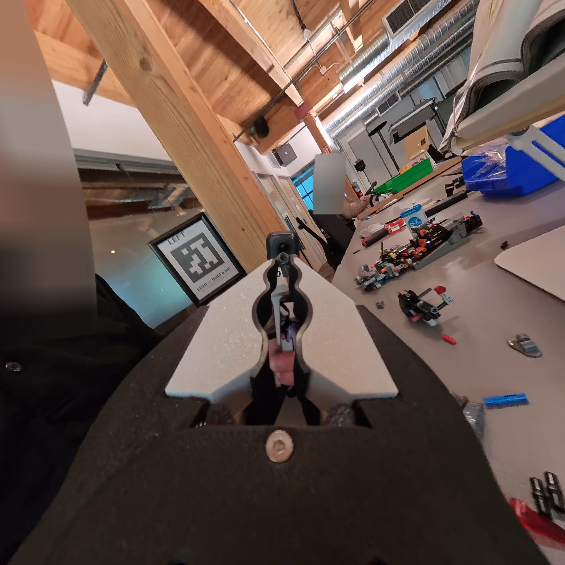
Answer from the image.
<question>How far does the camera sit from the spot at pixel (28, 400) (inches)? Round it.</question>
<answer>9</answer>
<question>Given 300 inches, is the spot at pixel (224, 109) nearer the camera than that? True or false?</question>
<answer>true</answer>
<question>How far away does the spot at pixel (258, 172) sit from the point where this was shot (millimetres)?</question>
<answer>4842</answer>
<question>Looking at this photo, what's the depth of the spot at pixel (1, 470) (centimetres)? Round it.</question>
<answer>19</answer>
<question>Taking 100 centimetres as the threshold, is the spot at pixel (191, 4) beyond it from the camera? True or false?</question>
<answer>true</answer>
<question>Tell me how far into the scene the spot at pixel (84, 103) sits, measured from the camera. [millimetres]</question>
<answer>2074</answer>
